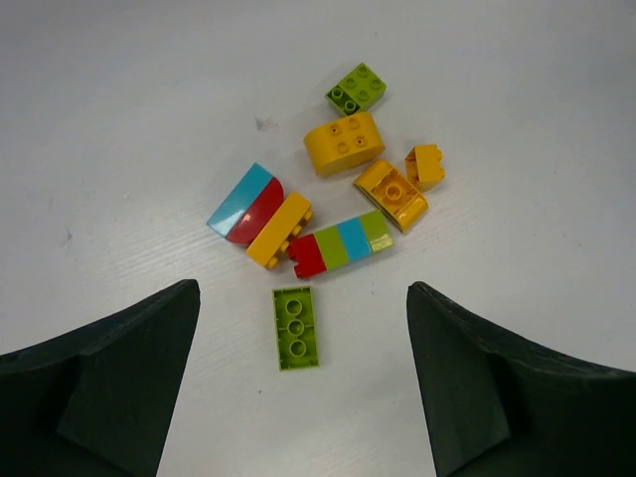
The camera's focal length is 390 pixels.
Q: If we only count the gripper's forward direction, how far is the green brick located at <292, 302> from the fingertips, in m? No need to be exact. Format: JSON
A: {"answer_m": 0.08}
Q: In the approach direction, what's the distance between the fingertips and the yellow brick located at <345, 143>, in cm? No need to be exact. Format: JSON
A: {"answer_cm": 17}
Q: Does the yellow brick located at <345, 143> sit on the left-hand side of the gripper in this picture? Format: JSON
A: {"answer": false}
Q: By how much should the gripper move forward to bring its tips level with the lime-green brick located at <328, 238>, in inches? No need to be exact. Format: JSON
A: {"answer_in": 5}
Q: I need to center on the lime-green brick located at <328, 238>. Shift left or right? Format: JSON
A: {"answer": "right"}
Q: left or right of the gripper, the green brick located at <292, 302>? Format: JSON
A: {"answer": "left"}
